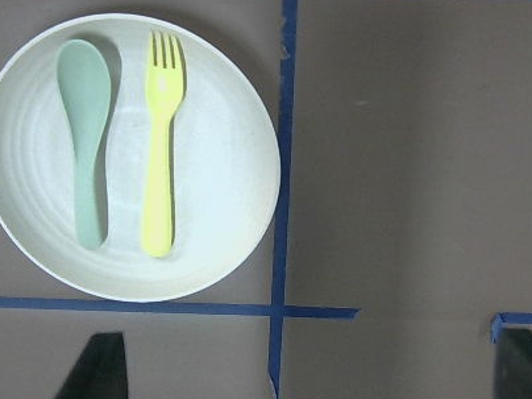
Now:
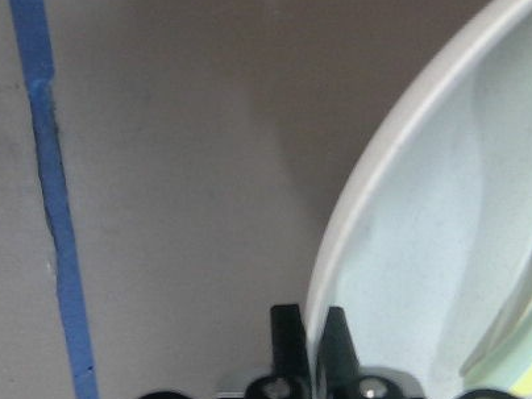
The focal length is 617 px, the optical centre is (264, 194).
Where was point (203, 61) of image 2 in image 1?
[5, 32]
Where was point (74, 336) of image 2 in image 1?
out of view
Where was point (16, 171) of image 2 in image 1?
out of view
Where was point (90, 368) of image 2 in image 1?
out of view
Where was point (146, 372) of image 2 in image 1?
out of view
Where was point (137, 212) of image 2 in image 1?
out of view
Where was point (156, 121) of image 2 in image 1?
out of view
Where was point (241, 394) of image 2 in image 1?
on the gripper
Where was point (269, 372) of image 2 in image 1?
on the gripper
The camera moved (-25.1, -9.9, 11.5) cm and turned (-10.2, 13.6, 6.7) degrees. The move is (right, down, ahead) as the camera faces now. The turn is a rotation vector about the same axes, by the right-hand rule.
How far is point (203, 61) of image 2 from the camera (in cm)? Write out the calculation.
Same point in image 1: (5, 32)
Lens distortion: small
With the camera's turn undone = (5, 32) rotated by (10.2, -13.6, -6.7) degrees = (-247, -80)
Disparity in x = -247 - 203 = -450 px
Pixels from centre = -247 - 264 = -511 px
Depth = (focal length * move right - pixels from centre * move ahead) / disparity = (617 * (-25.1) - (-511) * 11.5) / (-450) = (-15486.7 - (-5876.5)) / (-450) = -9610.2 / (-450) = 21.4 cm
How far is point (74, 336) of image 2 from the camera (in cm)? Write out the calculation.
Same point in image 1: out of view, so can't triangulate
Estimated depth ≈ 26.0 cm
